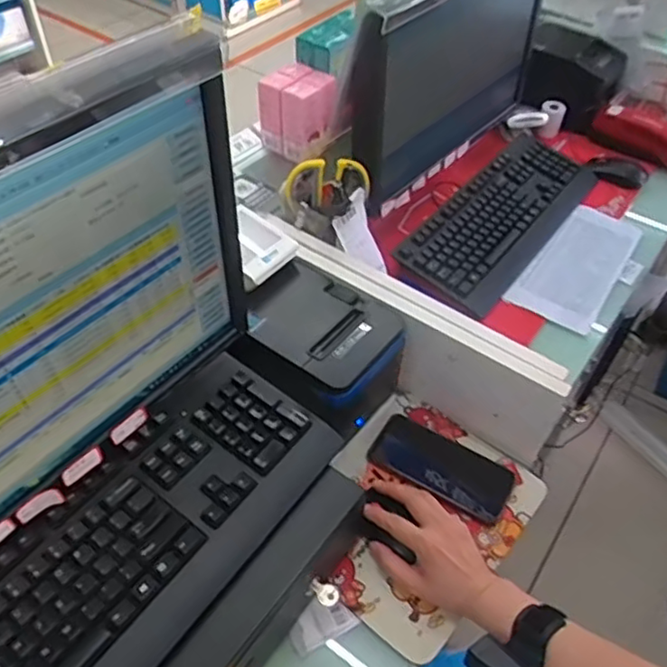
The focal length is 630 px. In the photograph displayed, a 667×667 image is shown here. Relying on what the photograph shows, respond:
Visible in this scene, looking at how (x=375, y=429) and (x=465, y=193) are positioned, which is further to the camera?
(x=465, y=193)

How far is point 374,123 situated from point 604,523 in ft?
4.686

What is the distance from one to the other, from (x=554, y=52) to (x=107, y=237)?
1.002m

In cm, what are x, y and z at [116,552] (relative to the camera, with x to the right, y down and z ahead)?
(-17.8, 18.0, 51.4)

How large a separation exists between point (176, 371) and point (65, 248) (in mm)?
194

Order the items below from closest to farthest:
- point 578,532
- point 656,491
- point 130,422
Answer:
point 130,422
point 656,491
point 578,532

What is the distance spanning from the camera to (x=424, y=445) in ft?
2.508

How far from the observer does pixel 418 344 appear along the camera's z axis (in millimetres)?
724

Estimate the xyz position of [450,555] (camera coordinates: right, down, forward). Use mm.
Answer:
(114, 216, 610)

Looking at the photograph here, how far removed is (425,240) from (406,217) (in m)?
0.091

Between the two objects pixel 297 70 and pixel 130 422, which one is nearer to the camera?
pixel 130 422

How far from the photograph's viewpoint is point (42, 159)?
36.4 centimetres

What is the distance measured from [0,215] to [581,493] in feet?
5.604

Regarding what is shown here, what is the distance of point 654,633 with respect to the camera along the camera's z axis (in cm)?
185.4

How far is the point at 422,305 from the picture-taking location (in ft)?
2.385

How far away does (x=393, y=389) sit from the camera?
0.795 metres

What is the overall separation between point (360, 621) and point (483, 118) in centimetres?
90.1

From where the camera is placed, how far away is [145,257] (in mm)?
474

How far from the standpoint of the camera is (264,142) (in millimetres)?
909

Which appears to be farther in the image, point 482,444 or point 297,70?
point 297,70

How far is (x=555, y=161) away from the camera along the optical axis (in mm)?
1094

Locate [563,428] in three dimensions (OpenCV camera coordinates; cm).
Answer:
(54.3, 22.5, 148.1)

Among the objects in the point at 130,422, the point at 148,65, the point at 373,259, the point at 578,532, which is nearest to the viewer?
the point at 148,65
